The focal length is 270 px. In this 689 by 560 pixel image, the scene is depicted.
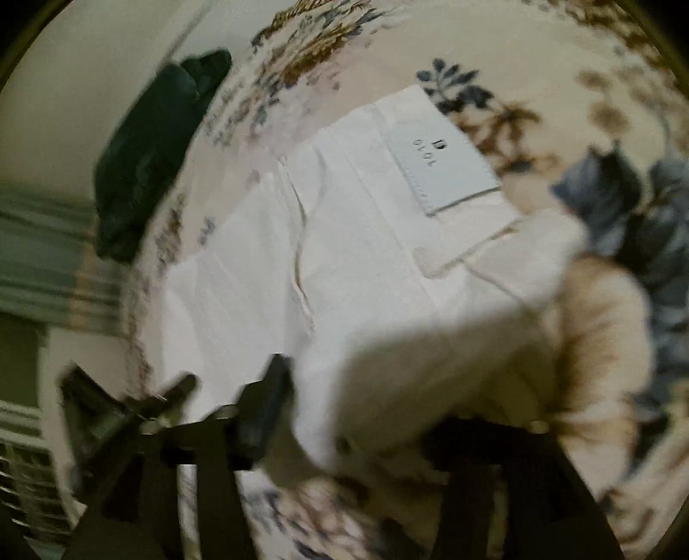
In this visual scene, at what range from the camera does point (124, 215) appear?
792 mm

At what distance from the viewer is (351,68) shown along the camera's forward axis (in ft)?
0.830

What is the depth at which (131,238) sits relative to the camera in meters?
0.892

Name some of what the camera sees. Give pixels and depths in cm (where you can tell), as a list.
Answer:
- dark garment [150,151]: 70.6 cm
- pants [344,241]

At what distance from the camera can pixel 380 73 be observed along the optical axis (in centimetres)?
21.8

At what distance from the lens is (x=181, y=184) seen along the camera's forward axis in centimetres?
65.2

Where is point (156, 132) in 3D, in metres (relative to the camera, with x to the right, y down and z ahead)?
(-0.728, -0.624, 0.690)

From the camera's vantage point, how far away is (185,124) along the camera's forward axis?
2.524 ft

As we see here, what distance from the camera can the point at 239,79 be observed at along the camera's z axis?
60.0 cm

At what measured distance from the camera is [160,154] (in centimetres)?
73.5
